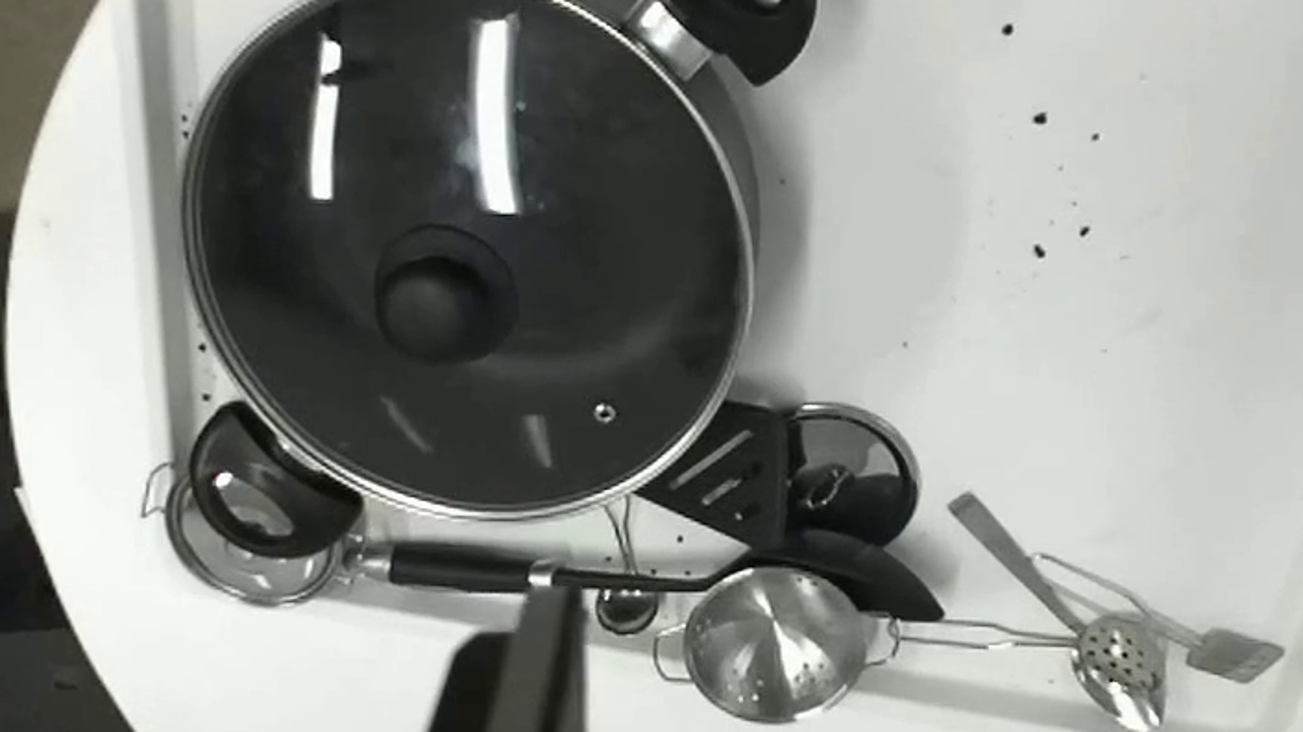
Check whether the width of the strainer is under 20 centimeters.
yep
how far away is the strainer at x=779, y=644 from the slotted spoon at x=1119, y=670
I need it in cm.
17.9 centimeters
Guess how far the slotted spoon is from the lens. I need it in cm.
70.7 centimeters
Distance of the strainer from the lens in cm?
69.7 centimeters
